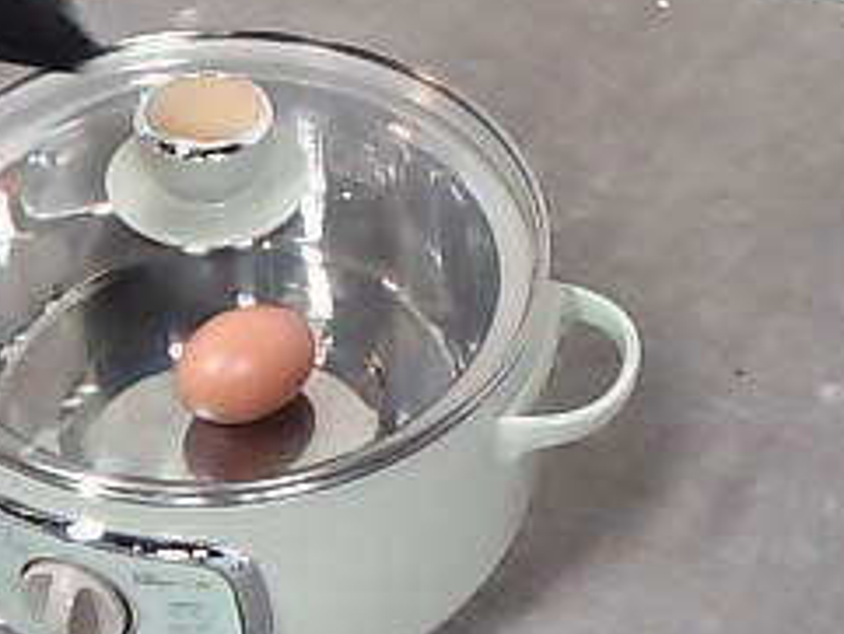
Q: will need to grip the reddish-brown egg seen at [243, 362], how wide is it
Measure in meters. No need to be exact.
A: 0.05 m
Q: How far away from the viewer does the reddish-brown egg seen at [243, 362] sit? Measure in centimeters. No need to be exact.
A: 59 cm
